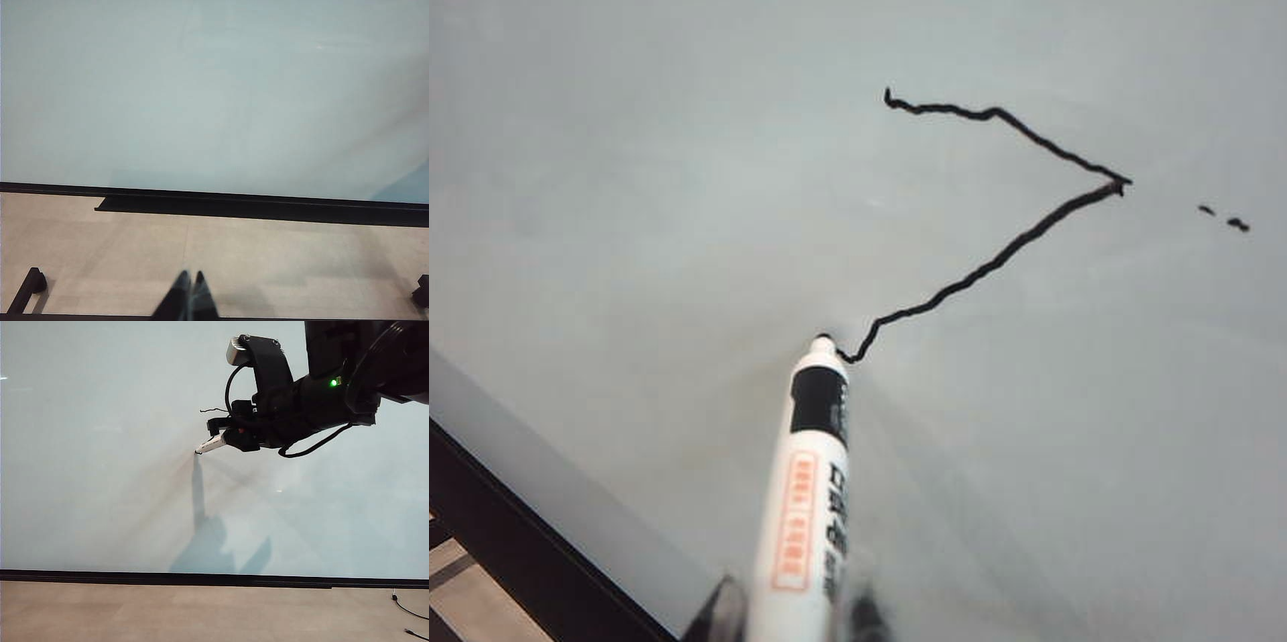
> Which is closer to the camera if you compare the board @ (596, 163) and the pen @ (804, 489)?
The pen
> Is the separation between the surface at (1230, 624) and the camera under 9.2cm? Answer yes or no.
No
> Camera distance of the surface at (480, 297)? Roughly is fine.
Roughly 32cm
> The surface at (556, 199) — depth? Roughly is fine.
Roughly 25cm
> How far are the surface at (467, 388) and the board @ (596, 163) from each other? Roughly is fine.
Roughly 22cm
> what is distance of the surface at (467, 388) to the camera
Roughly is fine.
Roughly 38cm
